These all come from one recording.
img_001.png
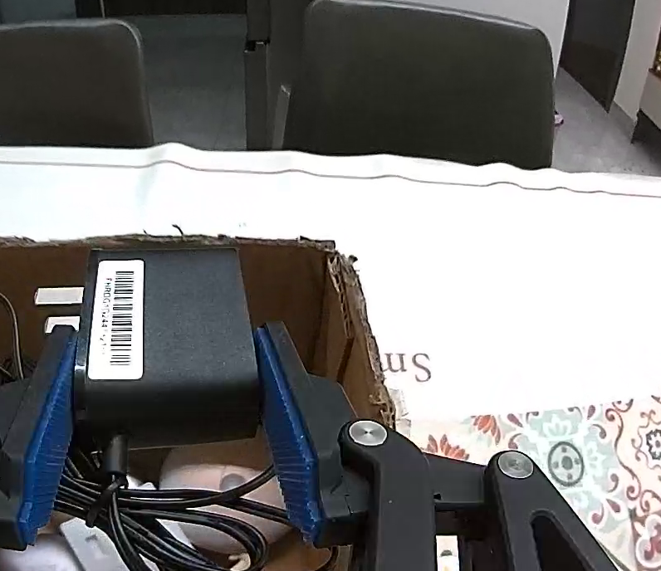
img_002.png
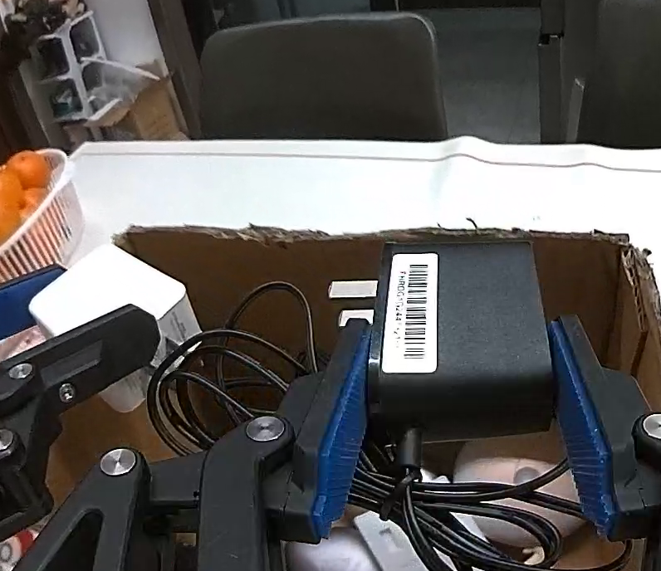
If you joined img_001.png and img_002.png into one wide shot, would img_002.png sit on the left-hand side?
yes
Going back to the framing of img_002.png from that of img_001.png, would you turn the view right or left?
left
